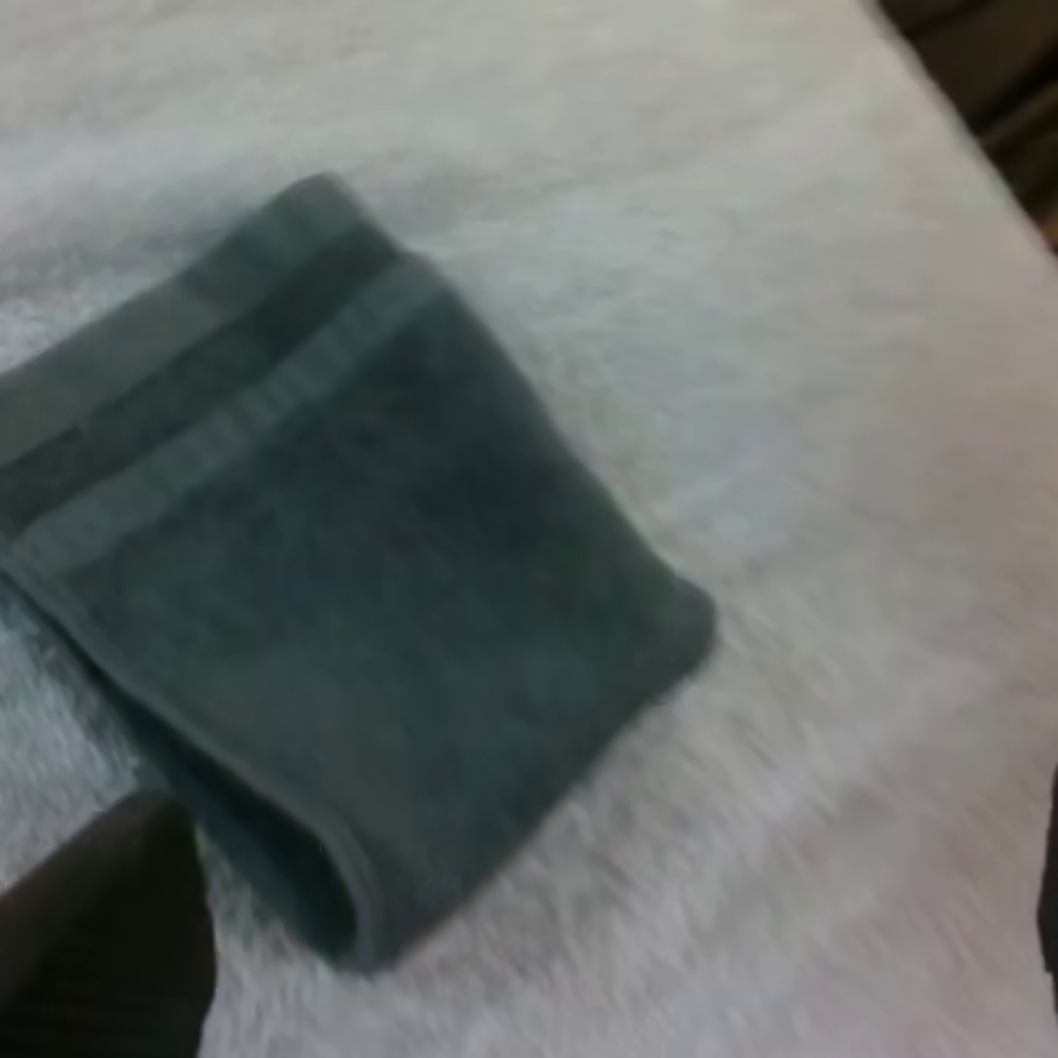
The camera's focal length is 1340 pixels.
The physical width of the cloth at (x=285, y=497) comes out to 0.155m.
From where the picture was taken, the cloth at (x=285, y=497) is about 0.319m away.
